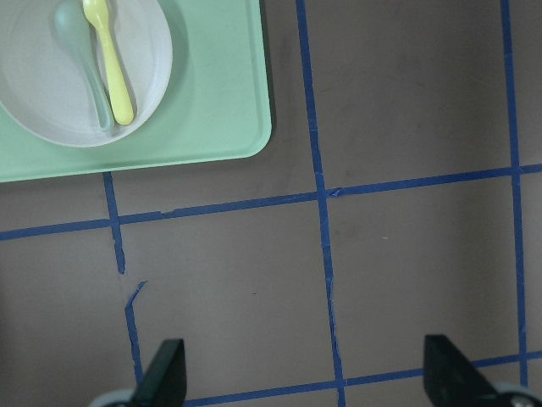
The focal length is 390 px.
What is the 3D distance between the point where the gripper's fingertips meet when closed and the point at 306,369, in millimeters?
371

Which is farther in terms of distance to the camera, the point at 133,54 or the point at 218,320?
the point at 218,320

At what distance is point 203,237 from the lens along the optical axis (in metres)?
0.468

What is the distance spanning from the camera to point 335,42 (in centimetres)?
44.6

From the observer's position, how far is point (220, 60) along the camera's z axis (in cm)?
44.2

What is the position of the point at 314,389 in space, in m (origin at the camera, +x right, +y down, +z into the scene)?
(0.054, 0.236, 0.503)

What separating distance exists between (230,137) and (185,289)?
0.622 ft

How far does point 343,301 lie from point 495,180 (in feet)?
0.779

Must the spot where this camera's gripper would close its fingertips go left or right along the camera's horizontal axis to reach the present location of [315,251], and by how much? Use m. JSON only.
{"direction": "right", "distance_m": 0.040}

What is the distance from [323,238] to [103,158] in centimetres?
27.3

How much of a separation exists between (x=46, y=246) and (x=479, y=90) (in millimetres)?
541

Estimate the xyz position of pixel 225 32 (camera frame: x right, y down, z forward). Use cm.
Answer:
(-5.2, -19.2, 43.8)

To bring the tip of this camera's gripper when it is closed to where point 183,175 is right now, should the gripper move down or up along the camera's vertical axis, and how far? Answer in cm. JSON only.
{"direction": "up", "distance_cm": 9.1}

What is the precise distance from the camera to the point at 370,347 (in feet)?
1.637

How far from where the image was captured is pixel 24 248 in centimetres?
45.7

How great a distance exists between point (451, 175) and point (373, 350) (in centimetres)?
23.9

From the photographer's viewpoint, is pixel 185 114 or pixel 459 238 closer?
pixel 185 114

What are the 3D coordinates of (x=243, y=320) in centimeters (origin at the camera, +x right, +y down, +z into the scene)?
(-3.5, 14.3, 48.5)

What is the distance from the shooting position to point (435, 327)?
50.0 centimetres

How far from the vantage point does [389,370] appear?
505 millimetres

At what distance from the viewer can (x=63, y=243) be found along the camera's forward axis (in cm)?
45.9

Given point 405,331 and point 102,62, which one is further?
point 405,331

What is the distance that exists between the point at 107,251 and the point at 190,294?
0.111m

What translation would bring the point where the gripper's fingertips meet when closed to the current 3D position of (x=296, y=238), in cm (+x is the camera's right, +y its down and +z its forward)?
(1.8, -1.7, 31.4)

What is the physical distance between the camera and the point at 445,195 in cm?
47.7
